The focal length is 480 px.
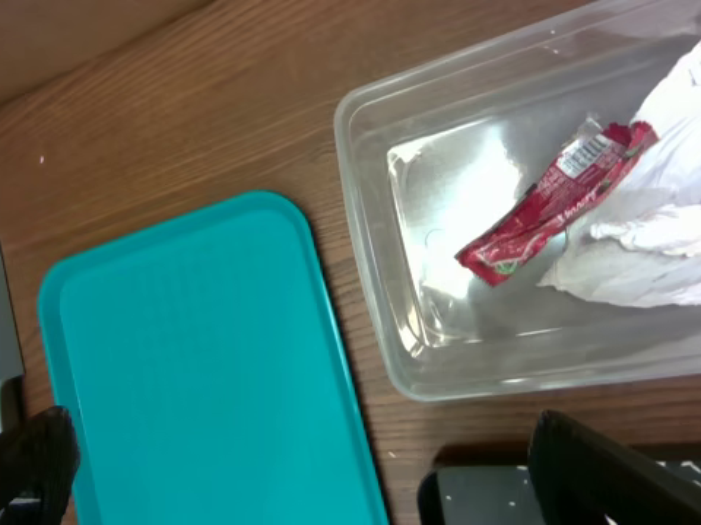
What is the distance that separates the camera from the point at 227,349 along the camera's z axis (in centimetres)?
41.2

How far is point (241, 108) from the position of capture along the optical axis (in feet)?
1.35

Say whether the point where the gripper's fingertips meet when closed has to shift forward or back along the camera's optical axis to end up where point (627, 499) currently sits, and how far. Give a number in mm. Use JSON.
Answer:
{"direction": "back", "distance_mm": 22}

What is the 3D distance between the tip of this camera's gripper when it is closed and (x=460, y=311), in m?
0.29

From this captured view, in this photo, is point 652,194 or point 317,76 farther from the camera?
point 317,76

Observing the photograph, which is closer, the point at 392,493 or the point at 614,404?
the point at 614,404

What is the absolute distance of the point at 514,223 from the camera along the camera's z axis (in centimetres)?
33.6

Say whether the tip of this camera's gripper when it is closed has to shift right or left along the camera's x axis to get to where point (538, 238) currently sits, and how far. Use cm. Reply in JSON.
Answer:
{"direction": "right", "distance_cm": 13.4}

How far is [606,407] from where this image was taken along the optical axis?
13.45 inches

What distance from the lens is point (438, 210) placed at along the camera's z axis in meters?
0.37

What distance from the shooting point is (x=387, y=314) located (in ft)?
0.93

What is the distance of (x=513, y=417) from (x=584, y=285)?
108 mm

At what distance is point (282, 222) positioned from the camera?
0.40 m

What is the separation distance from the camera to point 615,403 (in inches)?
13.41

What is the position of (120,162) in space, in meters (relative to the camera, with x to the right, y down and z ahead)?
(-0.227, -0.099, 0.445)

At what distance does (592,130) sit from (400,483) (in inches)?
11.50

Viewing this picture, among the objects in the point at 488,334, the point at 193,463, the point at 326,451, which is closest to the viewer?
the point at 488,334

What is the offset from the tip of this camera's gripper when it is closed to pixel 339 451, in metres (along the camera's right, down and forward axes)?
(0.001, 0.119, 0.291)

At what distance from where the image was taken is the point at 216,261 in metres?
0.41

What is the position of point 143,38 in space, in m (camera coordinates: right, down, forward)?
(-0.201, -0.219, 0.440)

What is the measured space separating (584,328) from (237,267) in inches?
10.69

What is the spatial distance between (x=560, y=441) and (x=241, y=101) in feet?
1.29

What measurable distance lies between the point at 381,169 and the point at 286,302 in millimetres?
134

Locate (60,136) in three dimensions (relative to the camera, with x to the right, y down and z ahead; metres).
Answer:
(-0.303, -0.132, 0.464)

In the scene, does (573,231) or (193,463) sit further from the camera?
(193,463)

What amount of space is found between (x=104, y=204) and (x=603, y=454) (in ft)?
1.56

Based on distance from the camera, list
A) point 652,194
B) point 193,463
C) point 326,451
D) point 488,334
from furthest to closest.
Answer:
1. point 193,463
2. point 326,451
3. point 488,334
4. point 652,194
